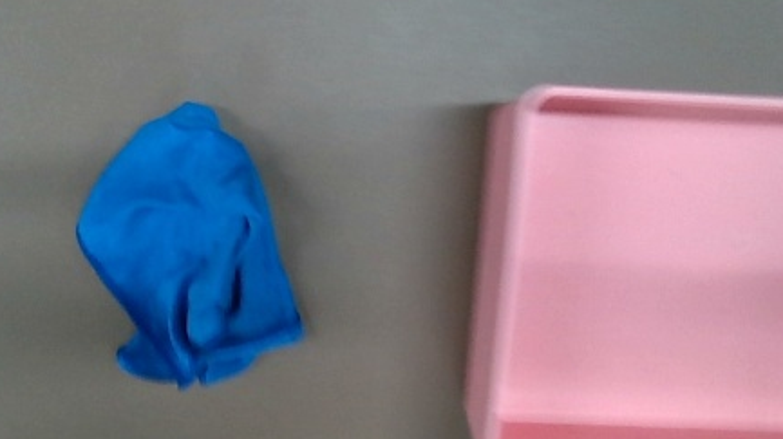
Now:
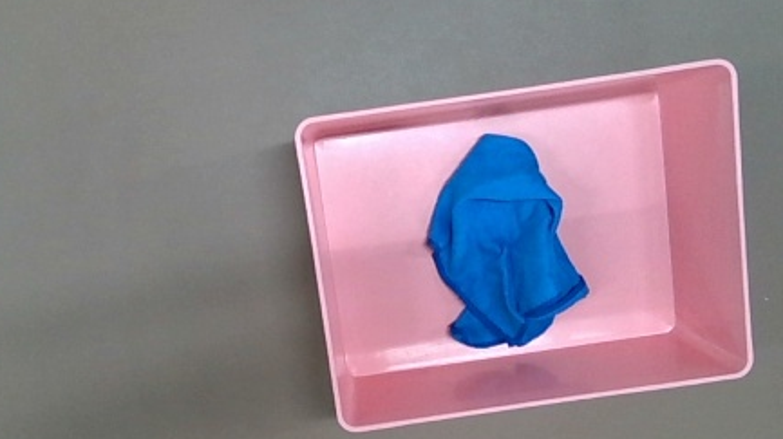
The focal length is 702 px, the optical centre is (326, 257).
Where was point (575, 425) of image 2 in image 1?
out of view
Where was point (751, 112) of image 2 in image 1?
out of view
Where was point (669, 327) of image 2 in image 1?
out of view
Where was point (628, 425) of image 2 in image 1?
out of view
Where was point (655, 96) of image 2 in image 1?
out of view
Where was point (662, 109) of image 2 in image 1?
out of view
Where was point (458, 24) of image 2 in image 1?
out of view
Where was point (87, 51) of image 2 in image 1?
out of view
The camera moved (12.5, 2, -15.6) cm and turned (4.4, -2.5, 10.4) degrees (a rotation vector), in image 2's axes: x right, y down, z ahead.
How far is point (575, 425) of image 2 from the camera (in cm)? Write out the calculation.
In image 1: out of view, so can't triangulate
Depth ~ 64.3 cm
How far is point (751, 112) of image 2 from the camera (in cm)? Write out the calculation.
In image 1: out of view, so can't triangulate
Depth ~ 59.9 cm
